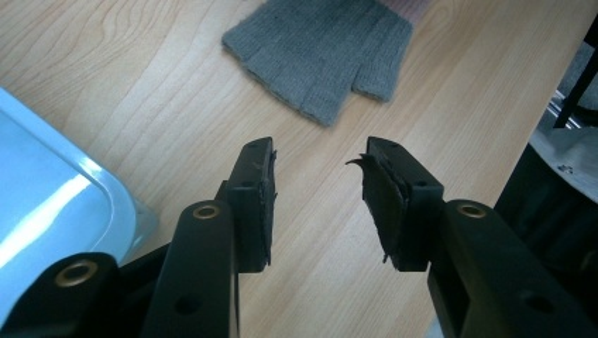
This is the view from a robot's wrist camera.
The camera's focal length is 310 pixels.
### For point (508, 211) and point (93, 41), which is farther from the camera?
Point (508, 211)

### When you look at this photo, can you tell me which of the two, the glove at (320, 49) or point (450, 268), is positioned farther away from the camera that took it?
The glove at (320, 49)

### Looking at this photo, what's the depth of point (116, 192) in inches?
3.9 inches

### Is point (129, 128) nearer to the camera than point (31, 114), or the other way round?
Point (31, 114)

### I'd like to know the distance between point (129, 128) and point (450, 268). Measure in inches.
7.2 inches

